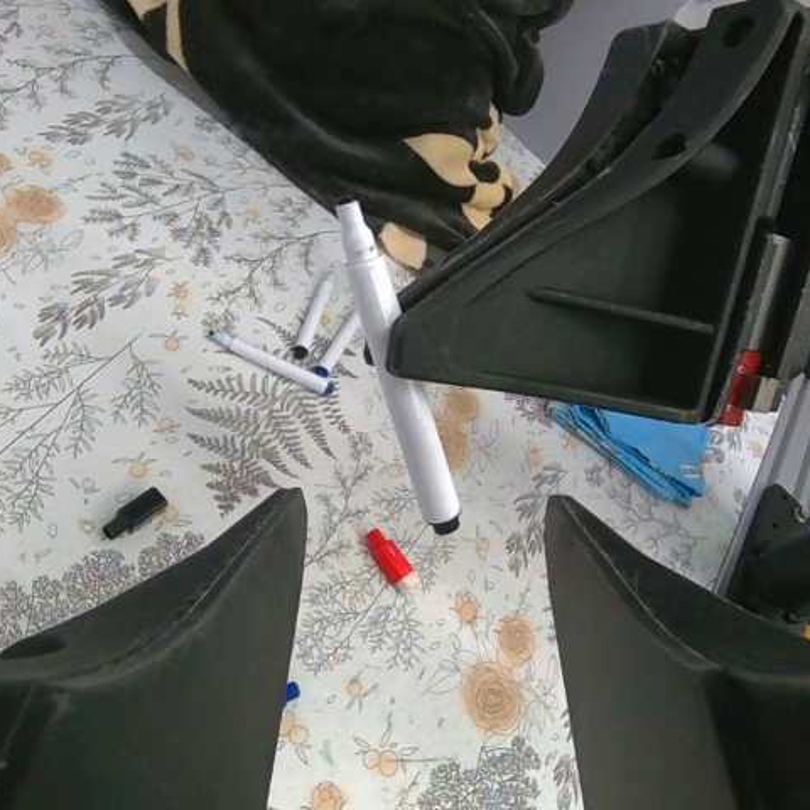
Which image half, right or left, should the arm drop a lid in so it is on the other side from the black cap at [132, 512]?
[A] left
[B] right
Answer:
B
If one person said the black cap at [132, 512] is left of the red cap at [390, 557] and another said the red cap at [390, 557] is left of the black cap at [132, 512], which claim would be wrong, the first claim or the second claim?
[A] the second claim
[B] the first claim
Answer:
A
